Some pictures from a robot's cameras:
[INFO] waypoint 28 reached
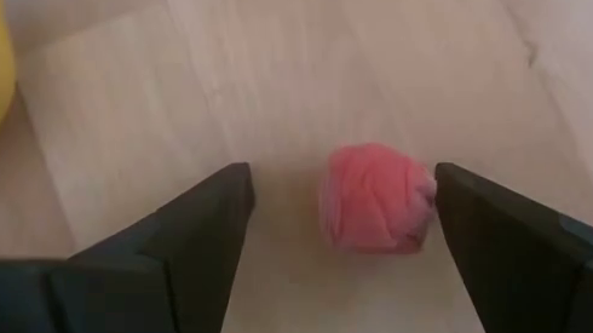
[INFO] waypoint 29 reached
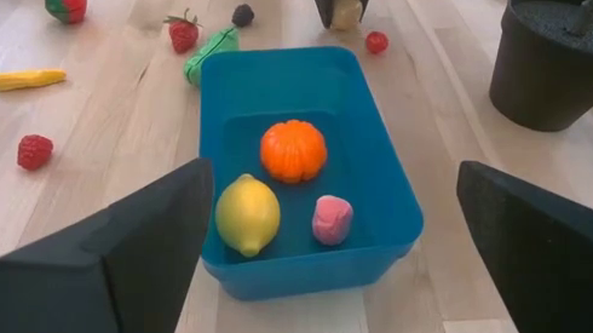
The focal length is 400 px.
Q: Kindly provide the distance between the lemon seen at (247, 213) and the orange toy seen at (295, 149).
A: roughly 6.8 centimetres
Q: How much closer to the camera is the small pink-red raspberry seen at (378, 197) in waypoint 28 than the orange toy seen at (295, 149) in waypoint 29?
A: 20.2 centimetres
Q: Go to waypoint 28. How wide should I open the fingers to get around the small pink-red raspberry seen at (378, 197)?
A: roughly 3.0 centimetres
